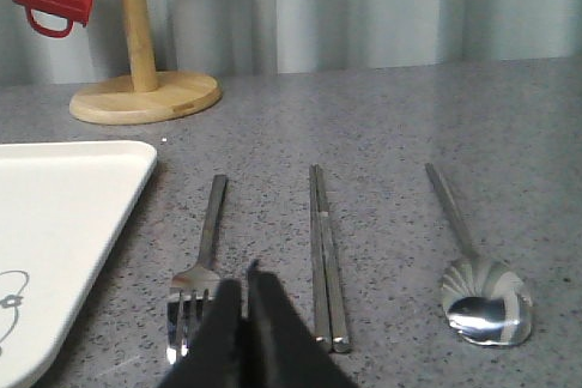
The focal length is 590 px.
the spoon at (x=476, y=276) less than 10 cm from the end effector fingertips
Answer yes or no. No.
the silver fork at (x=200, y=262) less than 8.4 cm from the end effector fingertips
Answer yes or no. No.
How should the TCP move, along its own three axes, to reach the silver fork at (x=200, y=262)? 2.4 cm left, then 8.8 cm down, then 17.2 cm forward.
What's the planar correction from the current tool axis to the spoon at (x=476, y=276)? 10.5 cm right, then 7.5 cm down.
